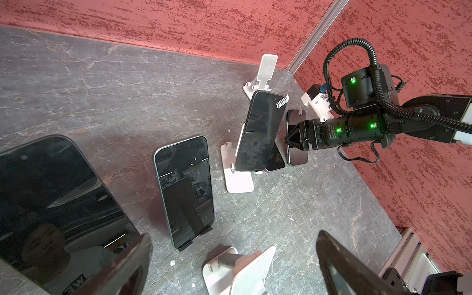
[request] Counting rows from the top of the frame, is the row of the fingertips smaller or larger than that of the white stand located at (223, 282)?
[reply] Smaller.
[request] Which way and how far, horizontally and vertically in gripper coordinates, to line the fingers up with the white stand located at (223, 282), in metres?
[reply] Left by 0.016 metres, then down by 0.210 metres.
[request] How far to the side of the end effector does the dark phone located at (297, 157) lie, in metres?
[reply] Right by 0.176 metres.
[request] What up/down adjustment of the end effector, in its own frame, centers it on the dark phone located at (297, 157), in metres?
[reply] Down by 0.146 metres.
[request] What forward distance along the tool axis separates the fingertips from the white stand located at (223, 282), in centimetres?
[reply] Around 8.1 centimetres.
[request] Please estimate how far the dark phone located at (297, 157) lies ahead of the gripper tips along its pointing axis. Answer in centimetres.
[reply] Around 33.5 centimetres.
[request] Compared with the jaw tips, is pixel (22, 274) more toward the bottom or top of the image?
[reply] Bottom.
